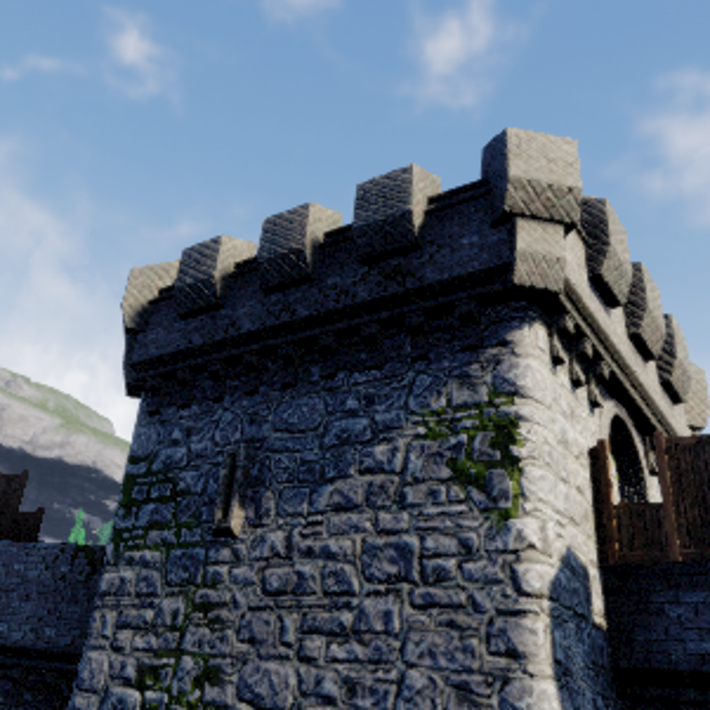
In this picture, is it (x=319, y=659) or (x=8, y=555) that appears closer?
(x=319, y=659)

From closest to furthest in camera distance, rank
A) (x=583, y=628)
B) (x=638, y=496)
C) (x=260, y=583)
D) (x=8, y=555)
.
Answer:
1. (x=583, y=628)
2. (x=260, y=583)
3. (x=638, y=496)
4. (x=8, y=555)

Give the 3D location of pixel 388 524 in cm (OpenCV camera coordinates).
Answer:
(47, 285, 1310)

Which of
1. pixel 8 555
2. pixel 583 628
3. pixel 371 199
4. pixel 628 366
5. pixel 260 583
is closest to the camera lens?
pixel 583 628

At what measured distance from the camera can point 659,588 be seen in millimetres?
13272

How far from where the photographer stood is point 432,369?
1400 centimetres

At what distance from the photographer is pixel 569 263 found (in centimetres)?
1434

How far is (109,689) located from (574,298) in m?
11.6

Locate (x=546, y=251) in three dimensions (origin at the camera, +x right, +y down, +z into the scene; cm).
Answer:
(319, -181, 1346)

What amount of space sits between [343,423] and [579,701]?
19.3ft

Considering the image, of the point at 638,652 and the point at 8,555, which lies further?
the point at 8,555

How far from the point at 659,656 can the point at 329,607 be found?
521 centimetres

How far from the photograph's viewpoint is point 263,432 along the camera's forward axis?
15542 mm

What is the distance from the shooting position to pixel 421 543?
1264cm

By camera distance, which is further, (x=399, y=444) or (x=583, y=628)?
(x=399, y=444)

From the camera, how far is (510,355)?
13292 millimetres

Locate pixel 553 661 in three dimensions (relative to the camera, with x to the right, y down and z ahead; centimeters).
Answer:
(265, 423, 1114)

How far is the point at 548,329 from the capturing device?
1405 centimetres

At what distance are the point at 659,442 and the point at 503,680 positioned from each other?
5.25m

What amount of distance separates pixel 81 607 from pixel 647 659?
41.0ft

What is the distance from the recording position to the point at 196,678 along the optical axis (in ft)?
45.2

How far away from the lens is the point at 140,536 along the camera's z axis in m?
16.1

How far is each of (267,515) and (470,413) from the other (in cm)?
438
